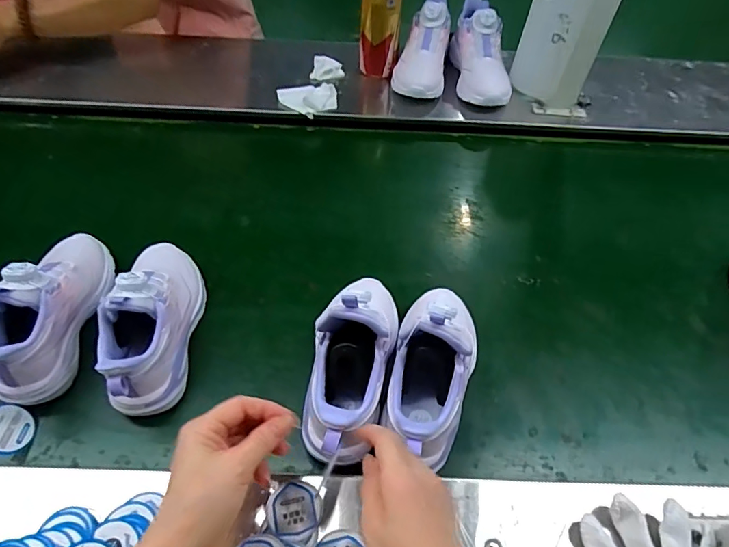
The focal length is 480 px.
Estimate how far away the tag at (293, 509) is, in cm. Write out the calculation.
Edge pixels: (296, 480), (296, 545)
True size across the view ≈ 5.6 cm
Size in the image = 545 - 480 = 65 px
Depth = focal length × true size / size in the image = 480 × 5.6 / 65 = 41.4 cm
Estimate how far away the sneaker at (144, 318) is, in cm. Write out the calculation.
Edge pixels: (167, 242), (125, 415)
True size across the view ≈ 19.0 cm
Size in the image = √((167 - 125)² + (415 - 242)²) = 178 px
Depth = focal length × true size / size in the image = 480 × 19.0 / 178 = 51.2 cm
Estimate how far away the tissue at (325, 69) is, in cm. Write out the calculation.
Edge pixels: (309, 74), (345, 74)
True size across the view ≈ 6.3 cm
Size in the image = 345 - 309 = 36 px
Depth = focal length × true size / size in the image = 480 × 6.3 / 36 = 84.0 cm
